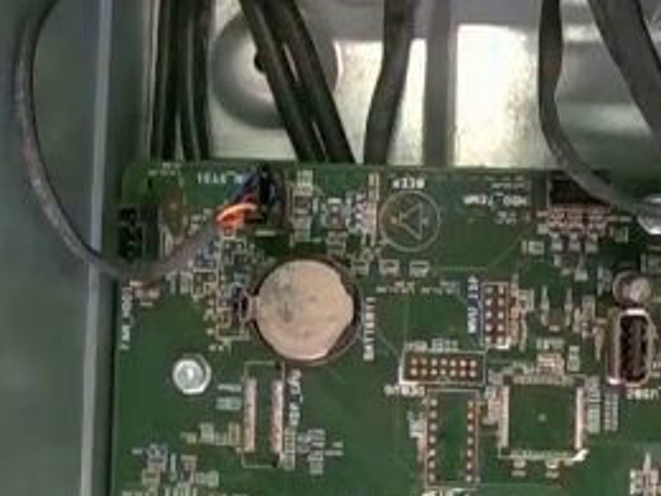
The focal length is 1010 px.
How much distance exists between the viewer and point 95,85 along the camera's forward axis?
0.695 feet

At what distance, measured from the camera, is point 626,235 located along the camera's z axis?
7.89 inches

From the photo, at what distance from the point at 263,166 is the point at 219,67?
0.04m

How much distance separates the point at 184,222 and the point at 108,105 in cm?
2.8

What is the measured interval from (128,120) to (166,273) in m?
0.04

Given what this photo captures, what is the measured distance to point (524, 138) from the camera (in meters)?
0.22

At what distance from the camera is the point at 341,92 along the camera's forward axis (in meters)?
0.23

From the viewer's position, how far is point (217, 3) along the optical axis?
0.23 m

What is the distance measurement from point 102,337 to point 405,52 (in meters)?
0.09

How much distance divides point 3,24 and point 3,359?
5.5 cm

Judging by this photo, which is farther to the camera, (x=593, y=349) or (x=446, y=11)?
(x=446, y=11)

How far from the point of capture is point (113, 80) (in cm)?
21.8

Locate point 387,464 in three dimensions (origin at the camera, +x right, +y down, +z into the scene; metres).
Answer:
(0.012, 0.044, 0.205)

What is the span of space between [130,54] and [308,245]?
2.27 inches

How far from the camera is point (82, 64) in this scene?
206 millimetres

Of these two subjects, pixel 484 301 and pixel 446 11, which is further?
pixel 446 11

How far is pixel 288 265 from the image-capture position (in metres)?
0.21

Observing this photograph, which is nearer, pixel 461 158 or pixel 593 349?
pixel 593 349

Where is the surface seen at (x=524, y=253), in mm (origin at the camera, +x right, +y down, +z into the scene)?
(40, 1, 204)

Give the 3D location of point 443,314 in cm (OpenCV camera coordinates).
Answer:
(2.3, 1.4, 20.6)

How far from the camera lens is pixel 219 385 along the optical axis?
0.21m
